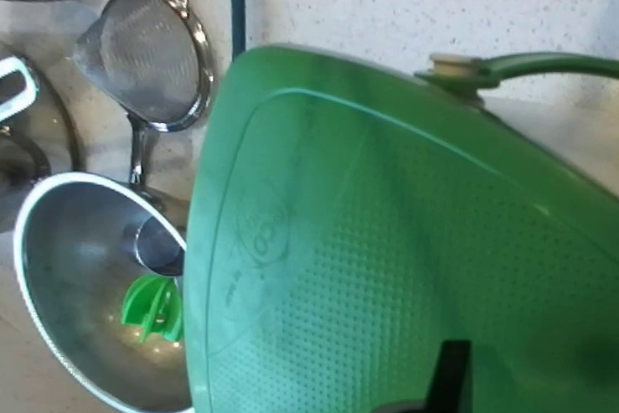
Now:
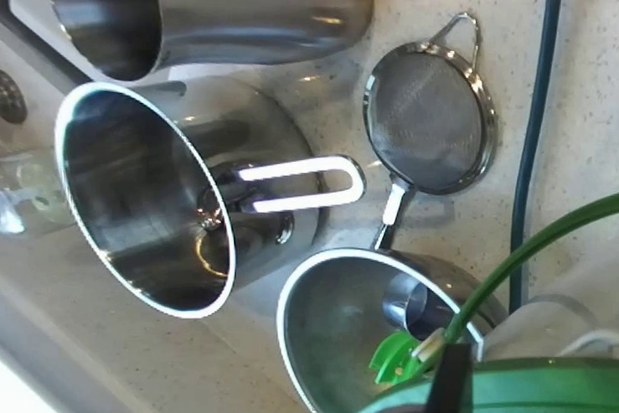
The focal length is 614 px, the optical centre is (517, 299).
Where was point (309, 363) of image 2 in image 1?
[59, 312]
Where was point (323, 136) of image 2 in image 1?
[72, 86]
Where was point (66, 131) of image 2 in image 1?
out of view
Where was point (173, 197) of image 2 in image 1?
out of view
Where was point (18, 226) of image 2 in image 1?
out of view
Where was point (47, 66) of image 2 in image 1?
out of view
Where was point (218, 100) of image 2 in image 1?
out of view
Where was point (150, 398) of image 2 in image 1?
out of view
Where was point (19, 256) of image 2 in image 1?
out of view
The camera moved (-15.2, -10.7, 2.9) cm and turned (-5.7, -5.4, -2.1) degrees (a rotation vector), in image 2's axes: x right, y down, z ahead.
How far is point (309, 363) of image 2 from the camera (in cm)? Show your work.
Match in image 1: (59, 312)
Lens distortion: small
Without the rotation = (59, 312) rotated by (5.7, 5.4, 2.1) degrees = (143, 237)
Shift in x = 143 - 309 = -166 px
Pixels from centre = 143 - 517 = -374 px
Depth = (focal length * move right - pixels from centre * move ahead) / shift = (614 * (-15.2) - (-374) * 2.9) / (-166) = (-9332.8 - (-1084.6)) / (-166) = -8248.2 / (-166) = 49.7 cm
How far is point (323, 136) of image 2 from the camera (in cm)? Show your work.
Match in image 1: (72, 86)
Lens distortion: small
Without the rotation = (72, 86) rotated by (5.7, 5.4, 2.1) degrees = (148, 15)
Shift in x = 148 - 323 = -175 px
Pixels from centre = 148 - 517 = -369 px
Depth = (focal length * move right - pixels from centre * move ahead) / shift = (614 * (-15.2) - (-369) * 2.9) / (-175) = (-9332.8 - (-1070.1)) / (-175) = -8262.7 / (-175) = 47.2 cm
